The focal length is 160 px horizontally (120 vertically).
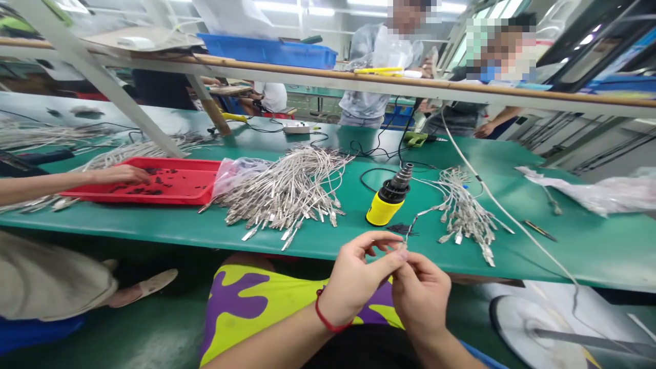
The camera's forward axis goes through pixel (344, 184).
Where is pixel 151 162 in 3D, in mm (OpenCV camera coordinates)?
(-784, -119, 654)

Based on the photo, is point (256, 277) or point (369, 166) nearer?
point (256, 277)

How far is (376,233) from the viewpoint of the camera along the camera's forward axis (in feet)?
0.771

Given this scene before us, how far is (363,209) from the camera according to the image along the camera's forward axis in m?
0.570

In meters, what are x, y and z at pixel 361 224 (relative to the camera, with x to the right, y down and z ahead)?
(0.054, 0.165, 0.507)

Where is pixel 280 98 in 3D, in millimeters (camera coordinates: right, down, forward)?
(-725, -1290, 1828)

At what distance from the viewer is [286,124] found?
3.256 feet

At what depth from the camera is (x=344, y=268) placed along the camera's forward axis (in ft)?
0.675

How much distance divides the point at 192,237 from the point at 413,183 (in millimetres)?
823

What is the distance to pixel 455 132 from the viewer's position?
1.312 m

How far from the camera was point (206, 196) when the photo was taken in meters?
0.512

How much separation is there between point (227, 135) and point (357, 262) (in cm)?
113.5

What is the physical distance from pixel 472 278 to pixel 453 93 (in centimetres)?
133.1

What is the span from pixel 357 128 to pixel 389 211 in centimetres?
97.3

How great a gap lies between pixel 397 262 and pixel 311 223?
34.5 cm

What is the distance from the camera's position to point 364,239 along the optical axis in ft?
0.758

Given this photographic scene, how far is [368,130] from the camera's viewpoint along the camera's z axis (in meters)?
1.180

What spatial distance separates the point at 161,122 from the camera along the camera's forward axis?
41.63 inches

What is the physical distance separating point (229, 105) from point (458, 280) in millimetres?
3453
